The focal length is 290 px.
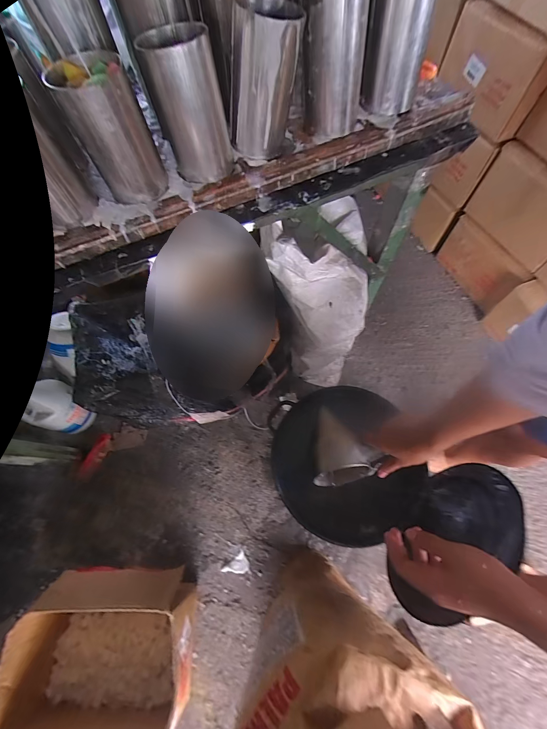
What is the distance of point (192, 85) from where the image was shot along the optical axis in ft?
0.970

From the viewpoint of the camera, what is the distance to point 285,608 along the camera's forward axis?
609mm

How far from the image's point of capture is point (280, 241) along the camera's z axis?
20.19 inches

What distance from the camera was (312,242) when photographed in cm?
58.5

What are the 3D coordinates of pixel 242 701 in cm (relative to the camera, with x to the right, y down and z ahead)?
(-5.2, 57.1, 48.5)

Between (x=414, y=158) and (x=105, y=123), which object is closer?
(x=105, y=123)

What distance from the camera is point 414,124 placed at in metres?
0.405

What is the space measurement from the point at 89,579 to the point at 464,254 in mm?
1623

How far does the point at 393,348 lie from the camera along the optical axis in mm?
1104

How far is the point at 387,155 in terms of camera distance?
1.365 feet

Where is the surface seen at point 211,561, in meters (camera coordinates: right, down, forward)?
(-0.185, 0.593, 0.864)

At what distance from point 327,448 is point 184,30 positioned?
64.0 cm

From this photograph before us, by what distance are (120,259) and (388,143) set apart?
1.315 ft

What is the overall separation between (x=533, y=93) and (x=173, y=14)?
1.034 meters

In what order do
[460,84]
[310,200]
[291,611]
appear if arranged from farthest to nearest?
[460,84] > [291,611] > [310,200]

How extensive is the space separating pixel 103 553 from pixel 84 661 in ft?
0.789

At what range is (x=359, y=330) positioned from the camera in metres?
0.765

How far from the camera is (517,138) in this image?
86.2 centimetres

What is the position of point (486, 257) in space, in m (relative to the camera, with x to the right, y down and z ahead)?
(0.781, -0.392, 1.052)

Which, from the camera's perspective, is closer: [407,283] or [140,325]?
[140,325]

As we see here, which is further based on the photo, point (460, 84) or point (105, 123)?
point (460, 84)

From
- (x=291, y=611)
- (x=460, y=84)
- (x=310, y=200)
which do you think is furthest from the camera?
(x=460, y=84)

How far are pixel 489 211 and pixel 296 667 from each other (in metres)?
1.337
